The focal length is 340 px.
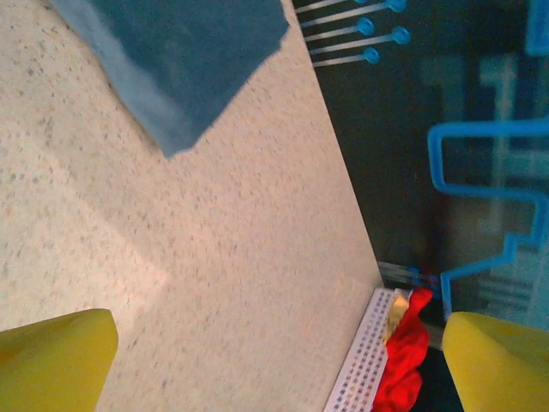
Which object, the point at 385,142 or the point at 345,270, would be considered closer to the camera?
the point at 385,142

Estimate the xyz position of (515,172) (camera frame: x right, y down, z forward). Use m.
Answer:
(0.326, -0.044, 0.448)

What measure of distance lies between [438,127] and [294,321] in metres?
0.350

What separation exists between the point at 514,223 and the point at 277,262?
37.5 centimetres

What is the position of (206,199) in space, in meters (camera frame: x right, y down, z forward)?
(-0.070, -0.006, 0.343)

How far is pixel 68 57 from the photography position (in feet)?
0.747

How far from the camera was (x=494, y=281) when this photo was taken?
63.6cm

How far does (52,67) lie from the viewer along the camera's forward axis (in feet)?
0.725

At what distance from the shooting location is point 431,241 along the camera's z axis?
63.7 cm

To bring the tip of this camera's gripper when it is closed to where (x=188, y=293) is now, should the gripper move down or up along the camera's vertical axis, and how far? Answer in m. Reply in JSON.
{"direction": "down", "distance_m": 0.056}

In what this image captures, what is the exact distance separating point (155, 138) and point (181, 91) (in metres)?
0.044

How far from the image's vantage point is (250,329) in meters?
0.430

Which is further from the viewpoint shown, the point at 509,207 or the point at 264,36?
the point at 509,207

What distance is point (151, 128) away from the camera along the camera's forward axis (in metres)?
0.264

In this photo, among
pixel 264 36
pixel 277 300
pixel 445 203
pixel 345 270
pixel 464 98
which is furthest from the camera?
pixel 345 270

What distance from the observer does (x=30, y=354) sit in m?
0.067

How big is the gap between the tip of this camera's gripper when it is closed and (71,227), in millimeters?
213

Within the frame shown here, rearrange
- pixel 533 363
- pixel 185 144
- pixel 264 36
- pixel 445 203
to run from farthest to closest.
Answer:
pixel 445 203 → pixel 264 36 → pixel 185 144 → pixel 533 363

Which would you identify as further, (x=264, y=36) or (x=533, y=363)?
(x=264, y=36)

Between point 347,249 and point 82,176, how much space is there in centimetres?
50.1

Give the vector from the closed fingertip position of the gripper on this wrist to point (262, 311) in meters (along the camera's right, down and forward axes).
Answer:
(-0.018, 0.106, 0.351)

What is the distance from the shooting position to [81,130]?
0.240 m

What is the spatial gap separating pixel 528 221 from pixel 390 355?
35.3cm

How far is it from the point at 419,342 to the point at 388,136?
0.416 m

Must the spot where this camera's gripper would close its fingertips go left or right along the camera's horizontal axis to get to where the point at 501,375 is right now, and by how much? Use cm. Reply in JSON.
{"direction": "right", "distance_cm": 4.7}

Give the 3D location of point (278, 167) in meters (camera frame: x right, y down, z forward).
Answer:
(0.005, -0.049, 0.434)

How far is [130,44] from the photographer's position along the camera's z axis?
0.227 metres
